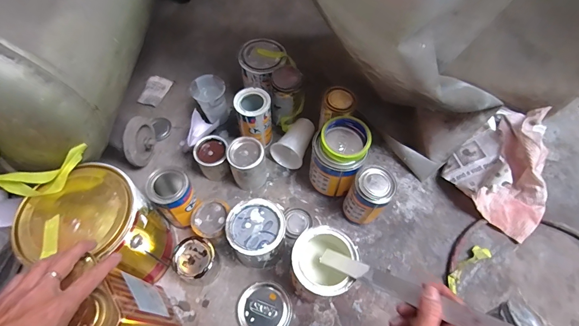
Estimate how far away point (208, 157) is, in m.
0.655
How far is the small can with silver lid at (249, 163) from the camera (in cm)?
66.6
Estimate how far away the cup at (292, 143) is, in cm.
71.5
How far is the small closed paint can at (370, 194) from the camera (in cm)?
61.4
